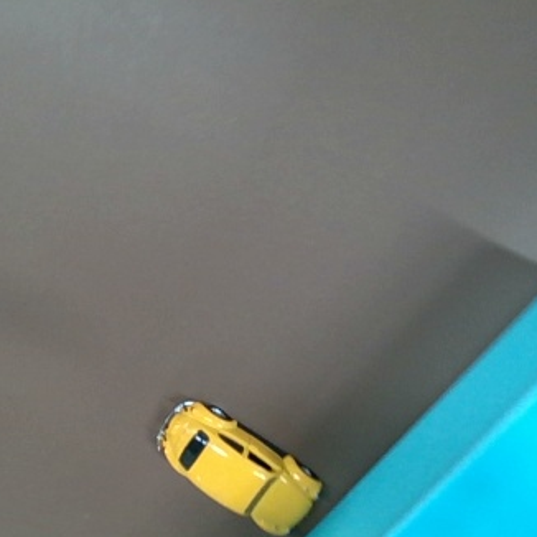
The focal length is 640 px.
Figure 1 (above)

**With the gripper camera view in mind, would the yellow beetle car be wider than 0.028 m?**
Yes

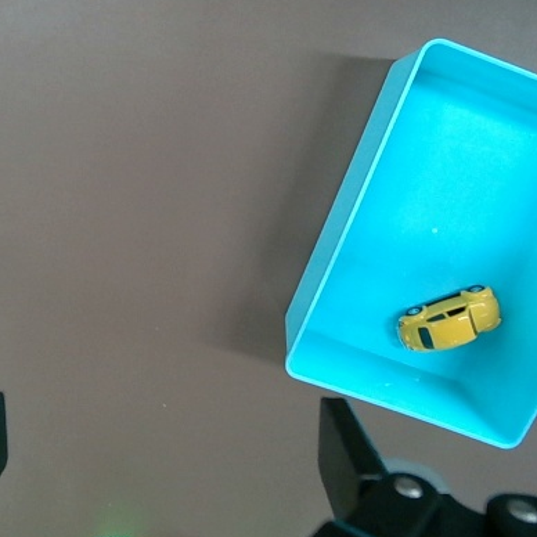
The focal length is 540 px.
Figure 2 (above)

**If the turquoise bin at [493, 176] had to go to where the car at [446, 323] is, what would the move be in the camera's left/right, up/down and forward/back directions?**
Left: 0.051 m, down: 0.151 m, back: 0.005 m

